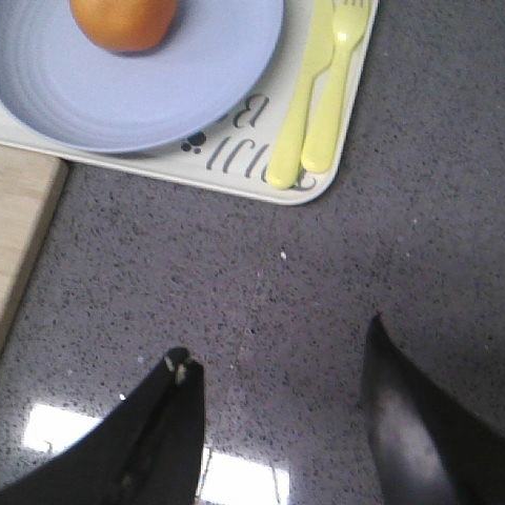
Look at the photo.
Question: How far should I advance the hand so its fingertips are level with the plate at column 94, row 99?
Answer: about 12.1 in

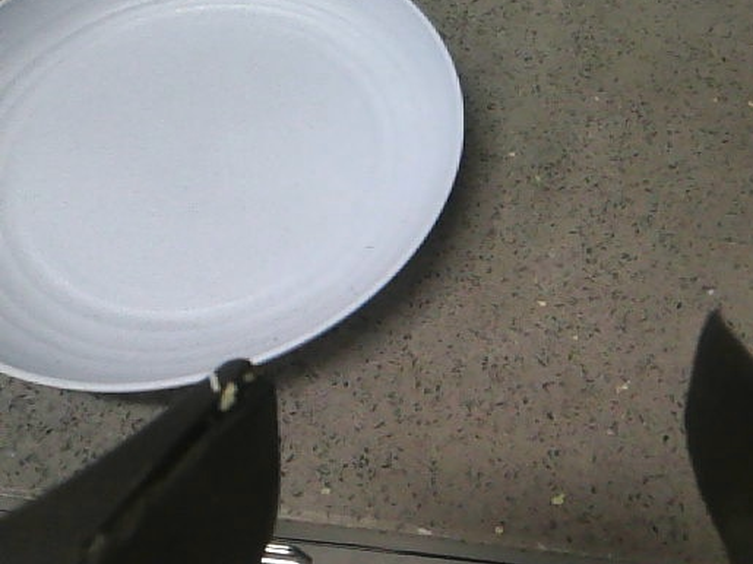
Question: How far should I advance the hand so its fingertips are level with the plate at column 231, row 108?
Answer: about 9.1 in

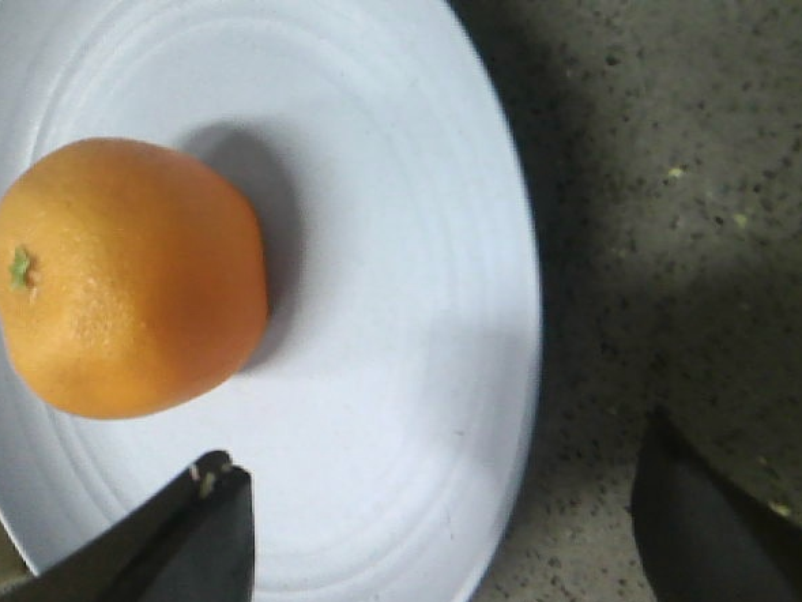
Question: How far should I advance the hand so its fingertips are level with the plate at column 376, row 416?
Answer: about 2.7 in

